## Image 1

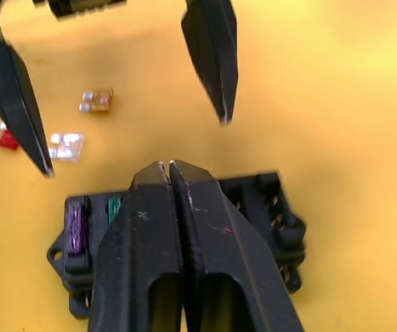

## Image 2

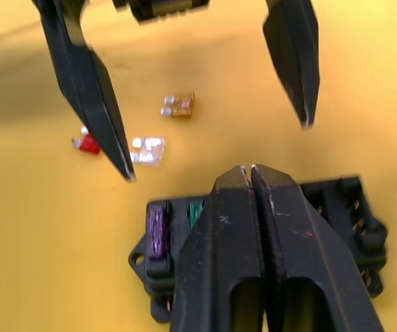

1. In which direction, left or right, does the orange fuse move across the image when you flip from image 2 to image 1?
left
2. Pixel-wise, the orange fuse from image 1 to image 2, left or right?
right
